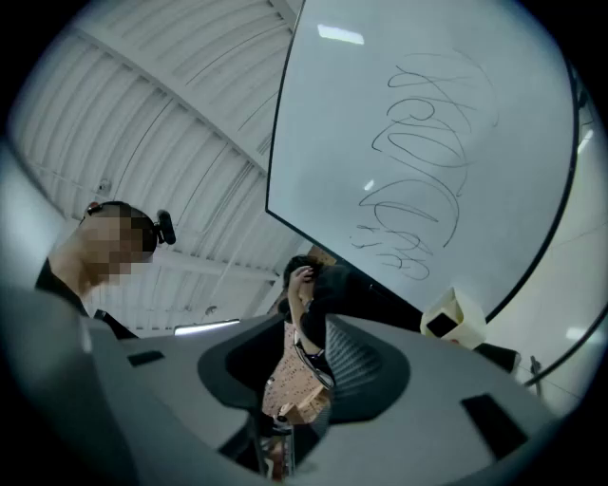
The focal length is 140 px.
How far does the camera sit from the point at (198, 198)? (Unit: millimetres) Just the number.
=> 1412
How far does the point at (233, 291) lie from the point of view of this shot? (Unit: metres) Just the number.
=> 2.560
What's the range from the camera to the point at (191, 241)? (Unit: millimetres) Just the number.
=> 1581
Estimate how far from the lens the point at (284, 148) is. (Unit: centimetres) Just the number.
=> 49.5
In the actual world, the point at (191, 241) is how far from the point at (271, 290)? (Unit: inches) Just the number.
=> 82.5
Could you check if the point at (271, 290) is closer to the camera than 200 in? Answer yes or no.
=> yes
